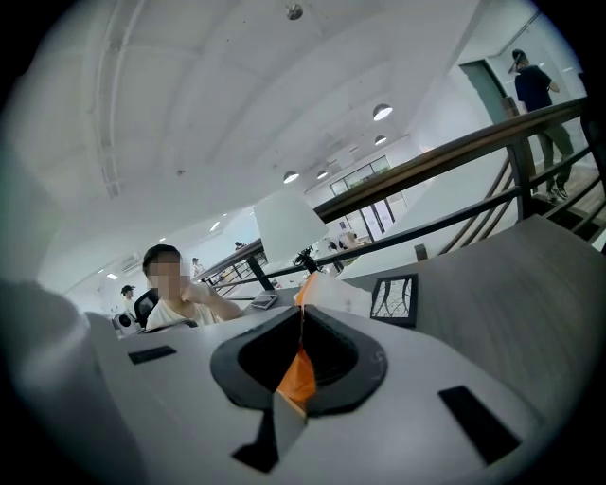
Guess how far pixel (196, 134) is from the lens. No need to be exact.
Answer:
2.1 metres
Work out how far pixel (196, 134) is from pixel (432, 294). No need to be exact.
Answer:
3.7 metres
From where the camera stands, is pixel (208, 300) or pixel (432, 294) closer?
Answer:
Pixel (432, 294)
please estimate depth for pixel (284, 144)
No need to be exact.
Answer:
3.8 metres
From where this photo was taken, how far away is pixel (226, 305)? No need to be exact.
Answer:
0.7 metres
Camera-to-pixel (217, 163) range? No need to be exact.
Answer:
3.2 metres
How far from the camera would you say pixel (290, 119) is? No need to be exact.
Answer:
3.0 metres
